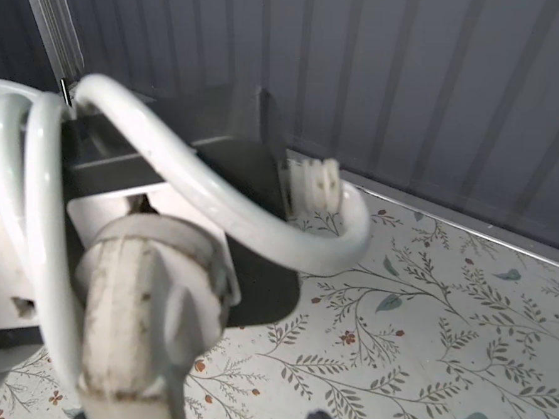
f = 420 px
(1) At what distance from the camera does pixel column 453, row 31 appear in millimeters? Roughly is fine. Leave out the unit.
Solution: 456
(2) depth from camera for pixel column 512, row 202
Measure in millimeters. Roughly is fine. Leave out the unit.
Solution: 544
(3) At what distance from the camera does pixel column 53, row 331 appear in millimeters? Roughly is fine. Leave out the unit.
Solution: 76
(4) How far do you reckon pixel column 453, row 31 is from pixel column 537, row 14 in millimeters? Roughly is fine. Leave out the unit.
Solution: 67
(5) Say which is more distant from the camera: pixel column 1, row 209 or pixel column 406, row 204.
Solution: pixel column 406, row 204
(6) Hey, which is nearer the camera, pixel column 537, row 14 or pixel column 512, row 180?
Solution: pixel column 537, row 14
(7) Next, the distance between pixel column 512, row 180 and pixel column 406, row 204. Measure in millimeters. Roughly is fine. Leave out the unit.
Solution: 111
